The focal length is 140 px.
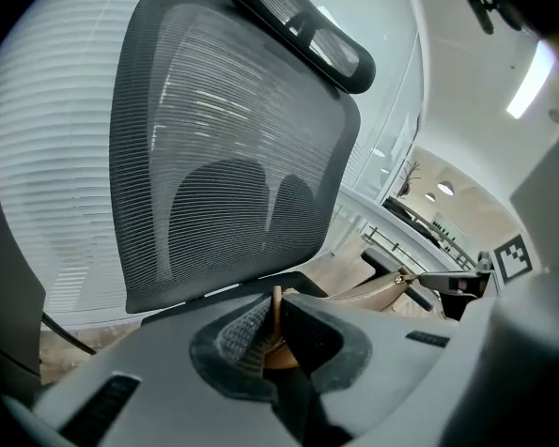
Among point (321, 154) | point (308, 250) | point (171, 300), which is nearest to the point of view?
point (171, 300)

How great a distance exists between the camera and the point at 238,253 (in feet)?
0.800

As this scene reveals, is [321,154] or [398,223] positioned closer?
[321,154]

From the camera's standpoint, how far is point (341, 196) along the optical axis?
60.3 cm

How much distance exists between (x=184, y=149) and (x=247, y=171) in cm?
8.9

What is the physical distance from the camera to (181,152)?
0.452 ft

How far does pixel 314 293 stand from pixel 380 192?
2049mm

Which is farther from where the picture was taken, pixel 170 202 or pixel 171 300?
pixel 171 300

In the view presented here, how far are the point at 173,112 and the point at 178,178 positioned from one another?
81mm

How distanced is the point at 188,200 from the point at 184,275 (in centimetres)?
12.0

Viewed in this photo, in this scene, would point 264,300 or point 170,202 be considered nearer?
point 264,300

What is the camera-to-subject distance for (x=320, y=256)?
153.4 cm

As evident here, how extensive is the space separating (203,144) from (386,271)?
0.461 m

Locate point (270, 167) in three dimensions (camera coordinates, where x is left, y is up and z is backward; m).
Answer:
(0.015, 0.091, -0.222)

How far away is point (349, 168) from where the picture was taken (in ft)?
2.494

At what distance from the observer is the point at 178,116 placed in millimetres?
121

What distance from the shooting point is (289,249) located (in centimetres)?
34.0

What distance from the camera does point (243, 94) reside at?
155 mm

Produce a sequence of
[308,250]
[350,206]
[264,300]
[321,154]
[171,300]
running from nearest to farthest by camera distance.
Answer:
[264,300] < [171,300] < [321,154] < [308,250] < [350,206]

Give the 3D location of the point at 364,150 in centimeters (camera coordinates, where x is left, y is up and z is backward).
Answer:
(-53.5, 45.5, -75.9)

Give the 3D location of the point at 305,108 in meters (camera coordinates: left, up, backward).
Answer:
(-0.051, 0.221, -0.227)

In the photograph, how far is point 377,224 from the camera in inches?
19.94

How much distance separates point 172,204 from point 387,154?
1648 millimetres
